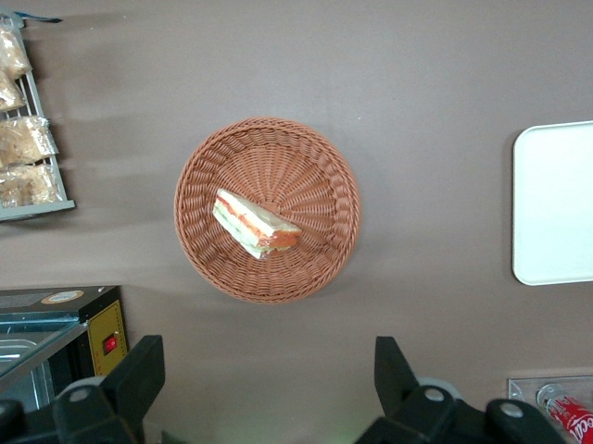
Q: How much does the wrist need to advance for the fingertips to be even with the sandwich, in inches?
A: Something like 13.9 inches.
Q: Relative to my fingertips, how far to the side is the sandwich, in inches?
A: 2.0 inches to the left or so.
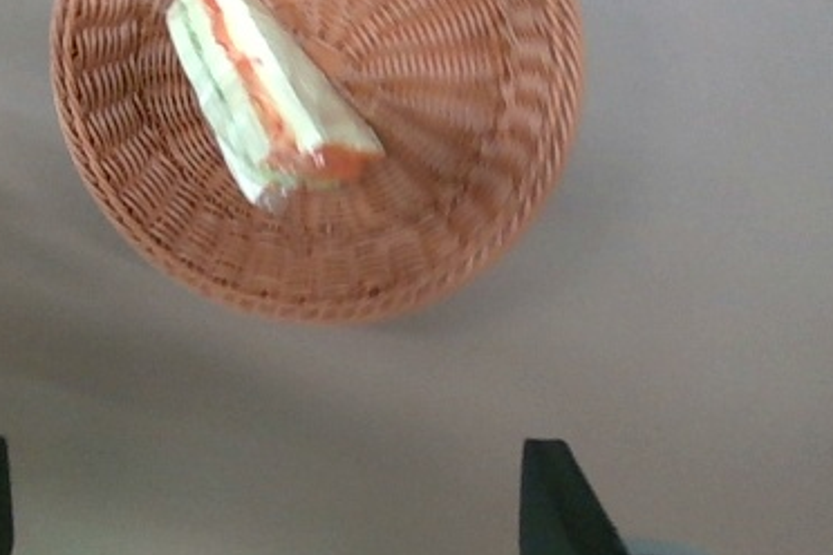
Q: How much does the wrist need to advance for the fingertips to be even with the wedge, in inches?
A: Something like 11.3 inches.
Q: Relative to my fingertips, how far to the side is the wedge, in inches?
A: 0.9 inches to the left or so.
